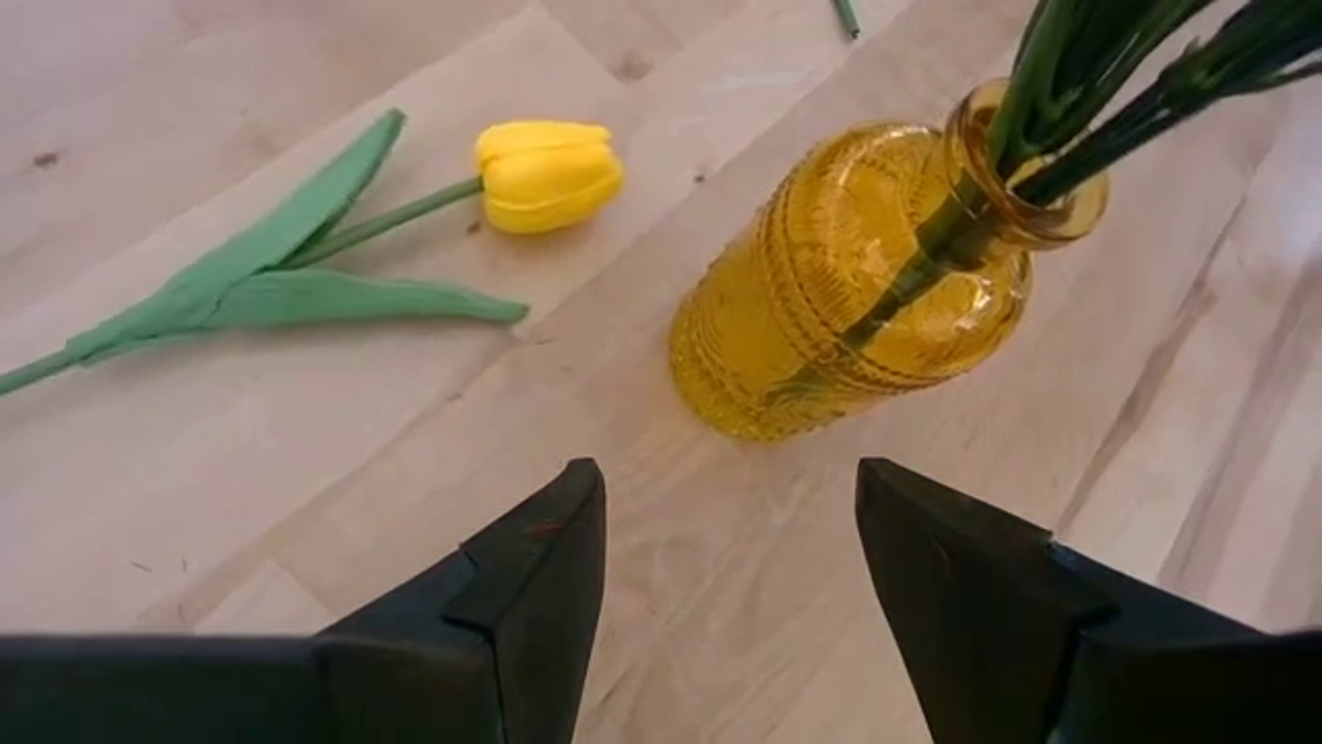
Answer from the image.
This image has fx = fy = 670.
(1) Does a 4 in opening suffice to grasp the yellow tulip across its width?
Solution: yes
(2) the depth at the vase, in inches?
Solution: roughly 5.7 in
